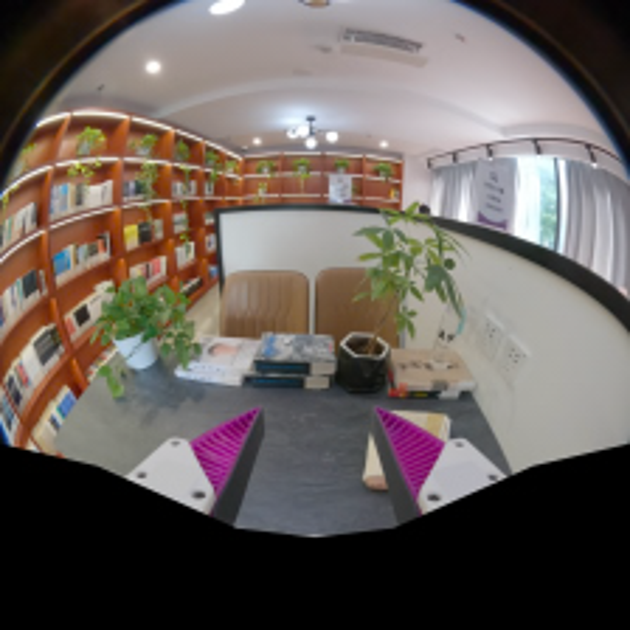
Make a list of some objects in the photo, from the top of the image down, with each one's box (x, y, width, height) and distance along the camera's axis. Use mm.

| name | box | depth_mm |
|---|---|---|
| potted plant | [129, 135, 29, 23] | 1480 |
| potted plant | [174, 141, 17, 22] | 2098 |
| potted plant | [335, 158, 14, 16] | 4135 |
| potted plant | [292, 158, 17, 33] | 4199 |
| potted plant | [256, 160, 20, 17] | 4206 |
| white curtain | [430, 163, 45, 59] | 3209 |
| potted plant | [374, 163, 20, 17] | 4074 |
| brown wooden chair | [315, 267, 84, 82] | 1148 |
| brown wooden chair | [219, 270, 90, 68] | 1114 |
| potted plant | [90, 276, 110, 121] | 569 |
| white plant pot | [112, 335, 46, 33] | 612 |
| beige book | [363, 411, 87, 78] | 443 |

